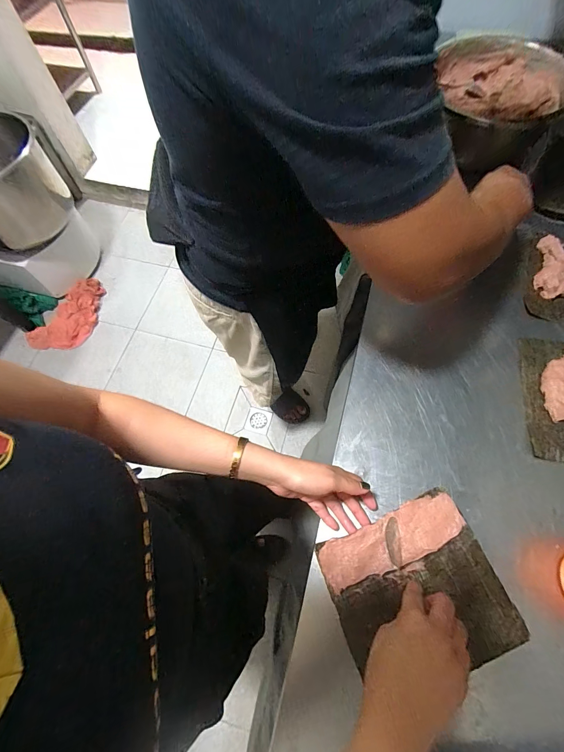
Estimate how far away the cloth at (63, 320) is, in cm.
156.9
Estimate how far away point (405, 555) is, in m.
0.383
